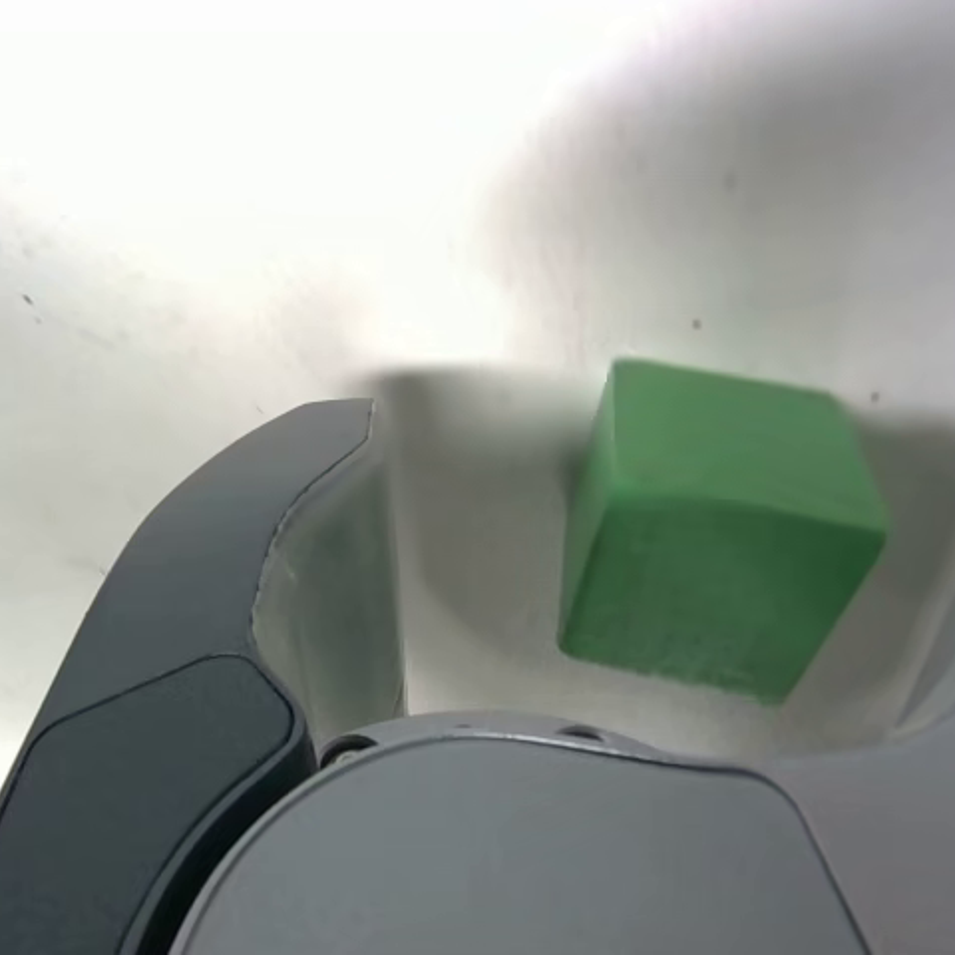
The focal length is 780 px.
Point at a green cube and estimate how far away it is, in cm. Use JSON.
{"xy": [721, 522], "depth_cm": 11.2}
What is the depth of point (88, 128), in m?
0.143
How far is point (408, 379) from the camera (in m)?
0.158
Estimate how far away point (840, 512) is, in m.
0.109
